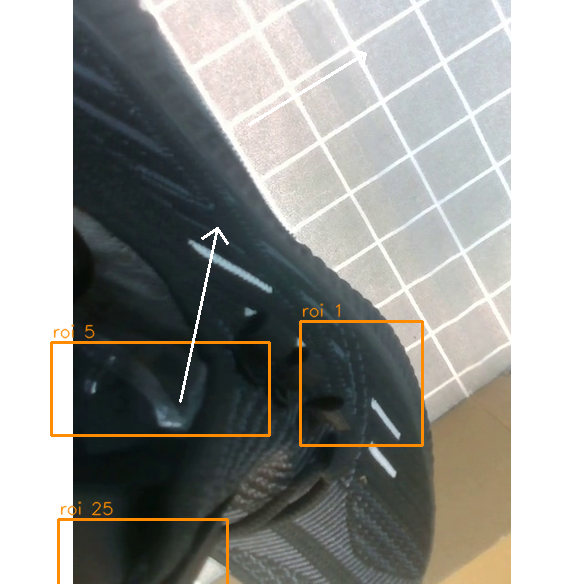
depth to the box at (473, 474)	33.6 centimetres
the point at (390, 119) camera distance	36.4 centimetres
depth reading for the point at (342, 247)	37.5 centimetres
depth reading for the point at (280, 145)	35.6 centimetres
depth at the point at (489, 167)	38.1 centimetres
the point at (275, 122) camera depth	35.3 centimetres
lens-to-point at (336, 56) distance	35.2 centimetres
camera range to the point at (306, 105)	35.4 centimetres
